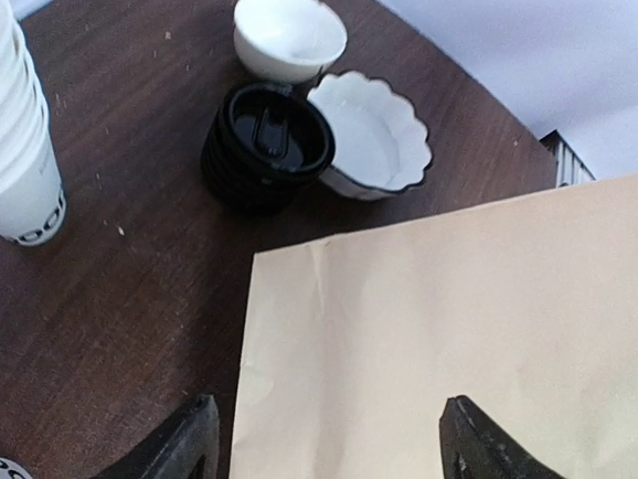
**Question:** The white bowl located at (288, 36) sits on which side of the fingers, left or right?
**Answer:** left

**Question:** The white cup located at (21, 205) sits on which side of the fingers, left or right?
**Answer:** left

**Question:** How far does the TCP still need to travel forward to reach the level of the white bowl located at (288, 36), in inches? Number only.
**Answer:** 14

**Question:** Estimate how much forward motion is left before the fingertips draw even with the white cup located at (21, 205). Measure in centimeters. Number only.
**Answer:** 9

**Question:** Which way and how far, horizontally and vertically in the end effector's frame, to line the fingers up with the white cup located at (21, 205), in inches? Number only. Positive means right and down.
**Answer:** [-7, -1]

